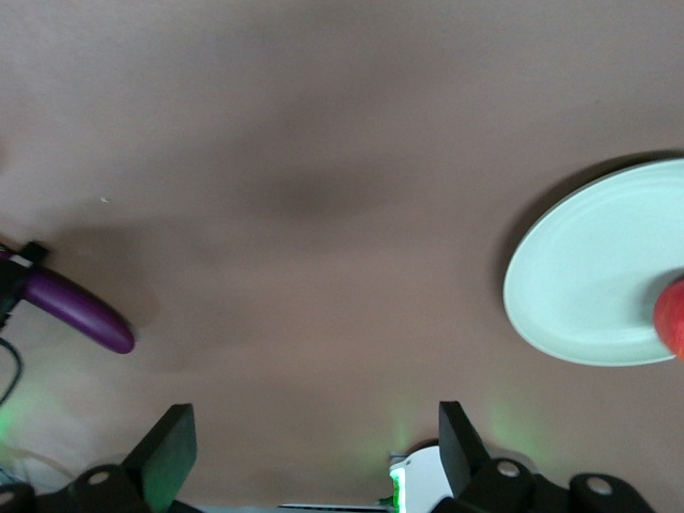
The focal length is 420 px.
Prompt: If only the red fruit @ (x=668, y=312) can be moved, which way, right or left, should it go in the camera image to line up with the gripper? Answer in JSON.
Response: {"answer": "left"}

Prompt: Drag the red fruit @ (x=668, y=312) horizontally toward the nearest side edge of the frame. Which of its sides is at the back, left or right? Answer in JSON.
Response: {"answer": "left"}

